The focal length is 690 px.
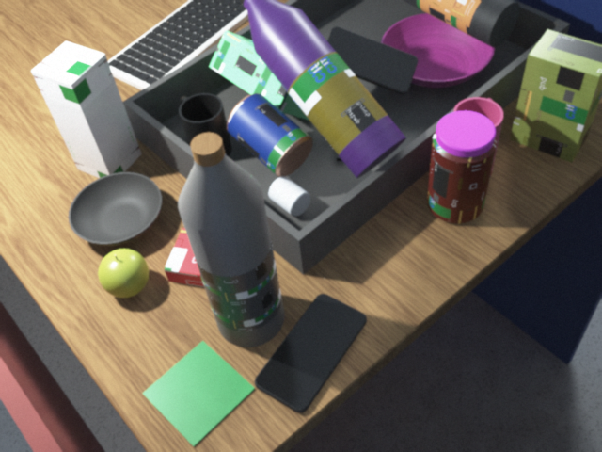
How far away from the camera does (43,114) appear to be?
1.176 metres

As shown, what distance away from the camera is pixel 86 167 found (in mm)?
1063

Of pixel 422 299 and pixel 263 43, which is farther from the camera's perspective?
pixel 263 43

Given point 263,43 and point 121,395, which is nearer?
point 121,395

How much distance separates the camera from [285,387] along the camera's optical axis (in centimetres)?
81.2

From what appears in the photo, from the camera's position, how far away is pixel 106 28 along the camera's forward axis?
1.323 metres

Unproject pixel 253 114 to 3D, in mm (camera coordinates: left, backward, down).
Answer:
(67, -965, -157)

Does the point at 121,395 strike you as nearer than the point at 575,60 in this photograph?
Yes

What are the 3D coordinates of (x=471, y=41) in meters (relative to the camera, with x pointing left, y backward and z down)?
(-0.291, -1.168, -0.313)

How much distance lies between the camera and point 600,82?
0.915 m

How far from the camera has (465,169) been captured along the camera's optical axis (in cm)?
86.6

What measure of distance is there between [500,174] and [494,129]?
16.1 cm

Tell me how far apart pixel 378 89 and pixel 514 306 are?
0.908m

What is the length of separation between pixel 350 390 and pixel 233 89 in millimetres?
580

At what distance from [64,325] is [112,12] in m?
0.718

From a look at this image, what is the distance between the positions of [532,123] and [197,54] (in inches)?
23.36

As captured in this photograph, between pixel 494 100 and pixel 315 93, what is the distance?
0.305 metres

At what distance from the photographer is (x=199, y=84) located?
1145mm

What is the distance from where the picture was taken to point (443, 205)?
3.056 ft

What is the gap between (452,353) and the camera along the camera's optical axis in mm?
1818

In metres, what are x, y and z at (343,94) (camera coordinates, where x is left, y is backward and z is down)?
(-0.057, -0.920, -0.176)
